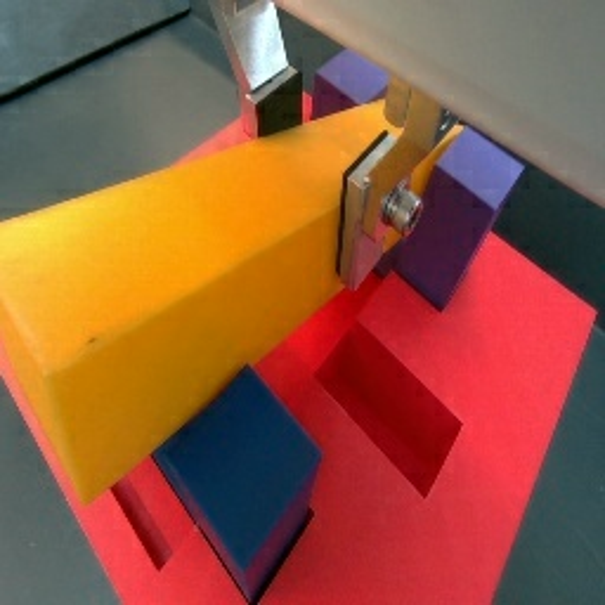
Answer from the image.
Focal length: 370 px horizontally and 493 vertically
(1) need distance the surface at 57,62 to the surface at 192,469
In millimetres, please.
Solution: 386
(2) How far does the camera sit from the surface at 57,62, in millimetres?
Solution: 353
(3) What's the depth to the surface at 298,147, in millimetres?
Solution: 133
